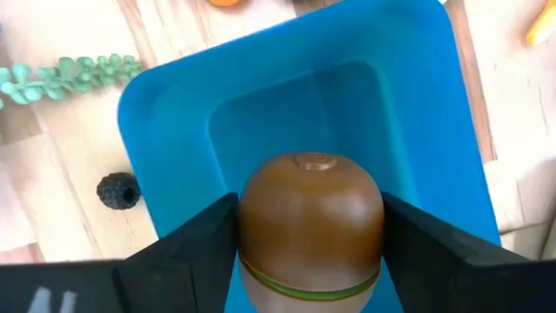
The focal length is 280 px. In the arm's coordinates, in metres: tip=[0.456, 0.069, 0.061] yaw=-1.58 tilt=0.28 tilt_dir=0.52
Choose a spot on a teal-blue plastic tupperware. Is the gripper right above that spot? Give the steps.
Teal-blue plastic tupperware: pixel (339, 83)
Going straight down, the gripper lands at: (310, 204)
Gap right in the picture ≈ 0.013 m
Gap up in the picture ≈ 0.054 m
Picture right, in the arm's axes = (cos(yaw), sin(yaw)) = (cos(-1.58), sin(-1.58)) = (-0.009, -1.000)
Picture up, in the arm's axes = (-sin(yaw), cos(yaw)) = (1.000, -0.009)
Move = gap right * picture right + gap up * picture up = 0.013 * (-0.009, -1.000) + 0.054 * (1.000, -0.009) = (0.054, -0.013) m
New position = tip + move = (0.456, 0.069) + (0.054, -0.013) = (0.510, 0.056) m
Length of the move = sqrt(0.054^2 + (-0.013)^2) = 0.056 m
Lined up (within 0.02 m)? 0.056 >= 0.02, so no
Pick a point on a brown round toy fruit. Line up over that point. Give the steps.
Brown round toy fruit: pixel (311, 209)
Going straight down, the gripper lands at: (310, 204)
Gap right in the picture ≈ 0.001 m
Gap up in the picture ≈ 0.008 m
Picture right, in the arm's axes = (cos(yaw), sin(yaw)) = (cos(-1.58), sin(-1.58)) = (-0.009, -1.000)
Picture up, in the arm's axes = (-sin(yaw), cos(yaw)) = (1.000, -0.009)
Move = gap right * picture right + gap up * picture up = 0.001 * (-0.009, -1.000) + 0.008 * (1.000, -0.009) = (0.008, -0.001) m
New position = tip + move = (0.456, 0.069) + (0.008, -0.001) = (0.464, 0.068) m
Length of the move = sqrt(0.008^2 + (-0.001)^2) = 0.008 m
Lined up before moving (within 0.02 m)? 0.008 < 0.02, so yes
